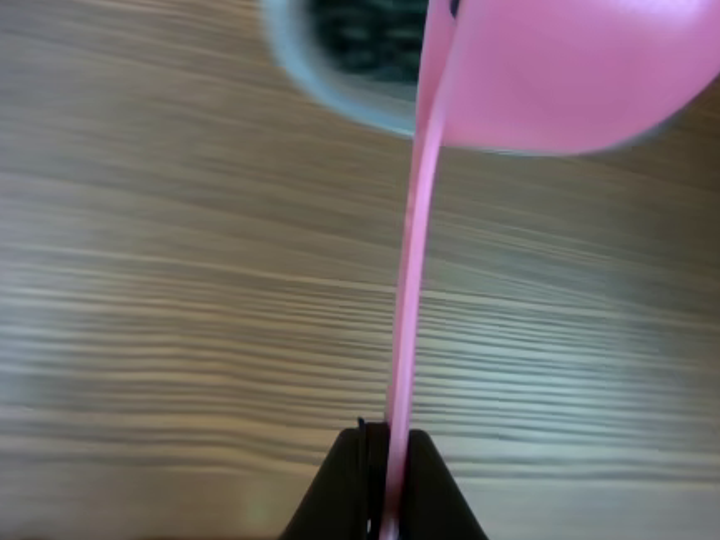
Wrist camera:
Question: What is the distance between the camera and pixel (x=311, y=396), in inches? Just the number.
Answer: 13.2

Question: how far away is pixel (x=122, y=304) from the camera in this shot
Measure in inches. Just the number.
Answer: 11.7

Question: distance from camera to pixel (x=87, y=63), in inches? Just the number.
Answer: 9.6

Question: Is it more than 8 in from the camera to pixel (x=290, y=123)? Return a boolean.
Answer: True

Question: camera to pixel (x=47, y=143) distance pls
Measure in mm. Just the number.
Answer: 259

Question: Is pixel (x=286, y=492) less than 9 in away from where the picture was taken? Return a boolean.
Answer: False

